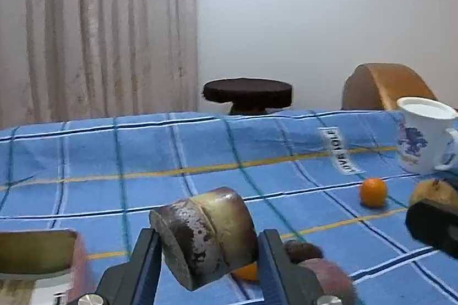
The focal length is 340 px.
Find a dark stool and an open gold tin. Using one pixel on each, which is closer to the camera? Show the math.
Dark stool: pixel (247, 92), depth ~ 214.0 cm
Open gold tin: pixel (5, 240), depth ~ 22.8 cm
Comparison: 22.8 < 214.0
Closer to the camera: open gold tin
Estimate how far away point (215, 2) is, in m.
2.551
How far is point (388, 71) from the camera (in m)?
1.409
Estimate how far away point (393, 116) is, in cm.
52.7
